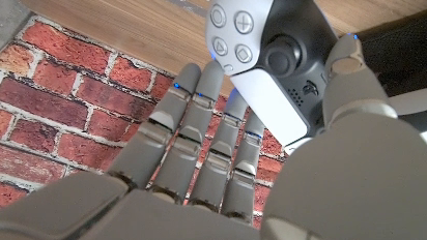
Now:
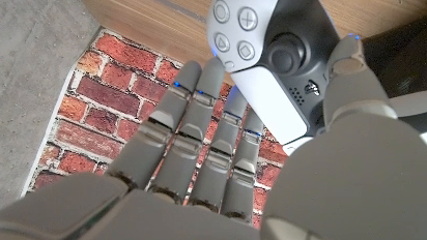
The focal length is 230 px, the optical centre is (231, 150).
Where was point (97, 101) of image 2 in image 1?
[28, 111]
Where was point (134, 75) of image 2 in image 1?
[79, 75]
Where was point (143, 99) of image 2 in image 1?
[93, 107]
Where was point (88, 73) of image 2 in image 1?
[13, 74]
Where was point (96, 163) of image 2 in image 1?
[29, 193]
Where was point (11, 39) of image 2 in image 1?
out of view
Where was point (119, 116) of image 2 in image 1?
[60, 129]
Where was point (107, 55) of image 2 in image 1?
[40, 50]
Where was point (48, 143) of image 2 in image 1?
out of view
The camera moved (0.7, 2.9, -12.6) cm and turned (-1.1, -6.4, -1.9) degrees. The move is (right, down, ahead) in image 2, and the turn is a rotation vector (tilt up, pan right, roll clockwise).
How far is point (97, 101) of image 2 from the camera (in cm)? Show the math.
In image 1: (28, 111)
Lens distortion: small
Without the rotation = (28, 111) rotated by (1.1, 6.4, 1.9) degrees = (70, 104)
Parallax in x = 70 - 97 = -27 px
Pixels from centre = 70 - 231 = -161 px
Depth = (focal length * move right - pixels from centre * move ahead) / parallax = (230 * 0.7 - (-161) * (-12.6)) / (-27) = (161 - 2028.6) / (-27) = -1867.6 / (-27) = 69.2 cm
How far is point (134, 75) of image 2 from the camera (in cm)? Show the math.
In image 1: (79, 75)
Lens distortion: small, but non-square pixels can throw off triangulation
Estimated depth ≈ 70.5 cm
